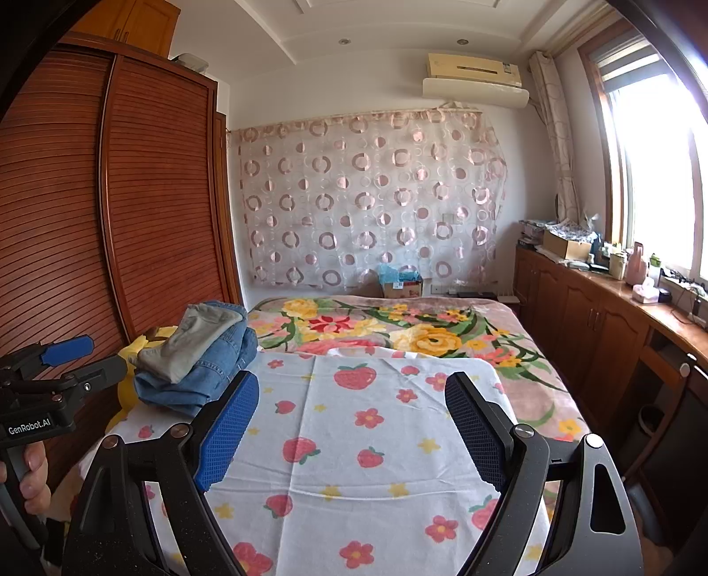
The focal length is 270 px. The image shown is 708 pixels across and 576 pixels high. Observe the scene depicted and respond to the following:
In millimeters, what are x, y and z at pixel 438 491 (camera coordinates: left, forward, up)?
(-102, 253, -215)

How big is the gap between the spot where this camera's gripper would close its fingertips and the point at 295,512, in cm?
23.1

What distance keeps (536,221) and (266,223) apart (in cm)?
220.5

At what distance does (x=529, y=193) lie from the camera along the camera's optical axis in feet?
5.78

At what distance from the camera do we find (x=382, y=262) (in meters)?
2.18

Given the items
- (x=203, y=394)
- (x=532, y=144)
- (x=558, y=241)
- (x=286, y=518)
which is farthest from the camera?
(x=532, y=144)

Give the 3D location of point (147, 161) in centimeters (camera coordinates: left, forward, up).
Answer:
(81.7, 77.5, 57.9)

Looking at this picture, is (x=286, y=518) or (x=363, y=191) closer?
(x=286, y=518)

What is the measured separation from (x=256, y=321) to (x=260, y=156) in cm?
155.3

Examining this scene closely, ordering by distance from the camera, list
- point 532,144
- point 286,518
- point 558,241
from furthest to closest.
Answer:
point 532,144 → point 558,241 → point 286,518

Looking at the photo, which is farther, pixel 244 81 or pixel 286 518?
pixel 244 81

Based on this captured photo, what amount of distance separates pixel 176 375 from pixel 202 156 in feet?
4.11

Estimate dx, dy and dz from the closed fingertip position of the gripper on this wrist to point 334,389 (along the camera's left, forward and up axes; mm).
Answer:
(27, 327, -107)

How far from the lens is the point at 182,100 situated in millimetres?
864

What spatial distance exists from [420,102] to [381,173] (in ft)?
2.33

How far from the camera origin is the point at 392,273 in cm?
212.1

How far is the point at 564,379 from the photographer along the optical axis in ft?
4.00

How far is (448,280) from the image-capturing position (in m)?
2.10

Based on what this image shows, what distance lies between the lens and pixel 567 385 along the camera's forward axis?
1.18m

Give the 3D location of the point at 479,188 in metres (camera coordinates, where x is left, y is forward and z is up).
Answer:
(-0.994, 1.827, 0.889)

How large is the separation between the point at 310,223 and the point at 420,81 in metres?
1.53

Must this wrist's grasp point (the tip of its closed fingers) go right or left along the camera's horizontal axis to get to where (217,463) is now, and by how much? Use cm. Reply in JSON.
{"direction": "left", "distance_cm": 4.5}

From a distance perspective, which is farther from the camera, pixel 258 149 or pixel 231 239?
pixel 231 239

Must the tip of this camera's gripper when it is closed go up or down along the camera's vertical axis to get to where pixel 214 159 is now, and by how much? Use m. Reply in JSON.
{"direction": "up", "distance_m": 0.817}

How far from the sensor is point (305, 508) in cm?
24.5

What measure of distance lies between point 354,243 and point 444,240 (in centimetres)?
71.5

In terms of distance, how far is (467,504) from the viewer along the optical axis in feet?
0.75
